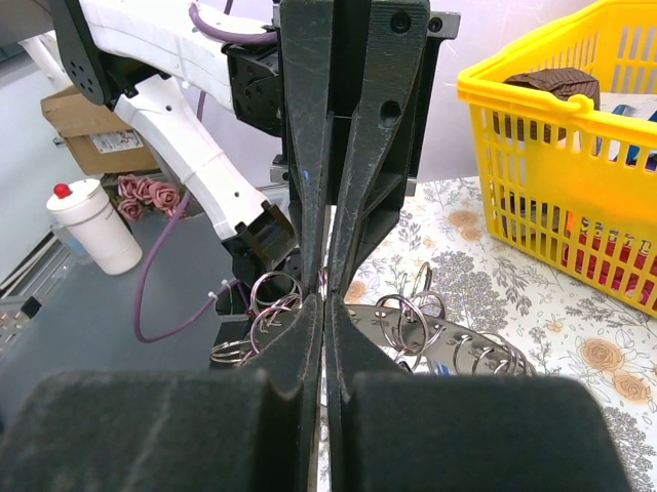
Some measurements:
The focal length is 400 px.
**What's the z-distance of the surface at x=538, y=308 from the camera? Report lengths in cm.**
49.0 centimetres

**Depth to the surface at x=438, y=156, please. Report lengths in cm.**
76.1 centimetres

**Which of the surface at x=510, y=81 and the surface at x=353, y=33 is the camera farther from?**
the surface at x=510, y=81

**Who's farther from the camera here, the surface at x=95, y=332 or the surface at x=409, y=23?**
the surface at x=95, y=332

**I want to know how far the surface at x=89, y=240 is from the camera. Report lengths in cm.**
67.9 centimetres

